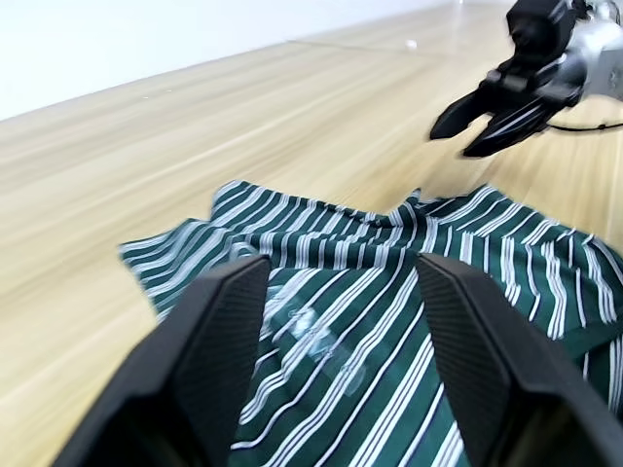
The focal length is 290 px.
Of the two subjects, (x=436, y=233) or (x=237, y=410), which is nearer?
(x=237, y=410)

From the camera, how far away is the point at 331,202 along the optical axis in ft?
1.09

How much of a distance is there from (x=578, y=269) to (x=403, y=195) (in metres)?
0.17

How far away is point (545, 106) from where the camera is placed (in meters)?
0.26

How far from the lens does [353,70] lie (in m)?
0.67

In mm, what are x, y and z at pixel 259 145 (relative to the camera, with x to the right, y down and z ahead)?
(-91, -156, 437)

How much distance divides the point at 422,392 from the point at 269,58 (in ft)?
2.78

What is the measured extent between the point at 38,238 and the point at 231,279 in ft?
1.17

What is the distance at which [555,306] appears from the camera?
0.23m

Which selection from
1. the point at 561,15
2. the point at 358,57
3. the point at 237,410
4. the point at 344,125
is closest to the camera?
the point at 237,410

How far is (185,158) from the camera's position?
1.373ft

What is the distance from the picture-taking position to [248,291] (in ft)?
0.27

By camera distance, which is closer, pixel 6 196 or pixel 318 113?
pixel 6 196

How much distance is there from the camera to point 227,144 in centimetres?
44.3

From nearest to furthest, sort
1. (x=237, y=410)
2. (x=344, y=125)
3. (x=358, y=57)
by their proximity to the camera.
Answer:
(x=237, y=410) → (x=344, y=125) → (x=358, y=57)

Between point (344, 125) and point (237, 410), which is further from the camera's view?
point (344, 125)

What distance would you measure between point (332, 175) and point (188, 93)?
426mm

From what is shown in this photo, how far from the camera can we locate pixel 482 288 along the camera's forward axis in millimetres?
69

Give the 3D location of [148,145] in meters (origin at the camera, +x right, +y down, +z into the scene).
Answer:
(-0.260, -0.158, 0.444)

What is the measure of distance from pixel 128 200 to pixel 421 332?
1.149 feet

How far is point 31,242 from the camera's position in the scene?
0.982ft

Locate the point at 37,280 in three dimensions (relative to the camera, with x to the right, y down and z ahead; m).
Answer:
(-0.258, 0.027, 0.266)

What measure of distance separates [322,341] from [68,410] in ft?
0.57
